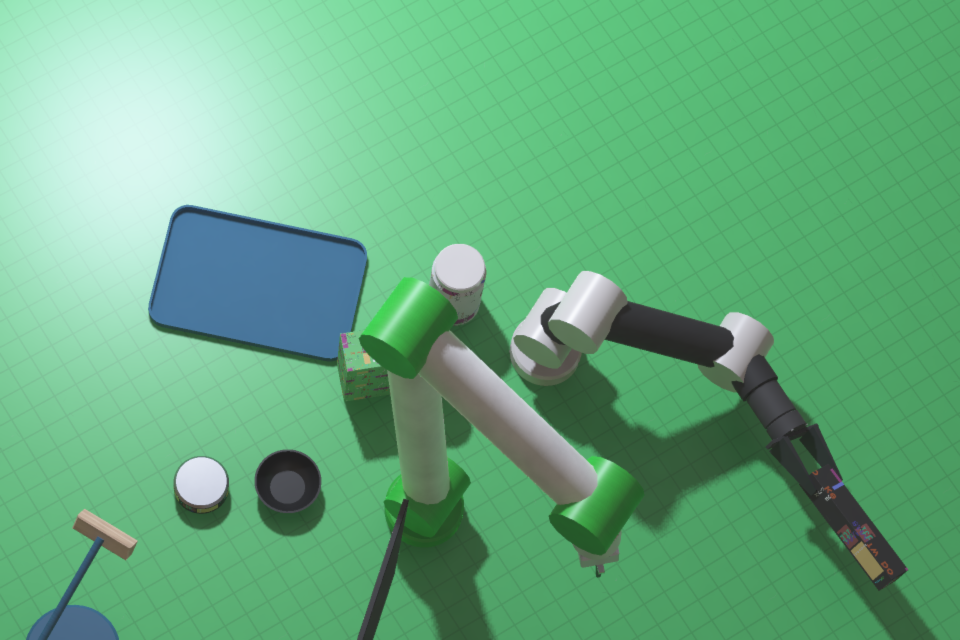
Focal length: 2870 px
What's the spatial distance between the bowl at (287, 481) and the box at (359, 370), in feet? Tell me briefly. My estimate is 0.7 ft.
Check: the box at (359, 370) nearer than 30 ft to camera? Yes.
depth from camera for the bowl at (287, 481)
(Unit: feet) Tell me briefly. 14.6 ft or so.
Give me the depth of point (179, 285). (Unit: feet) Tell me briefly. Roughly 14.9 ft from the viewpoint.
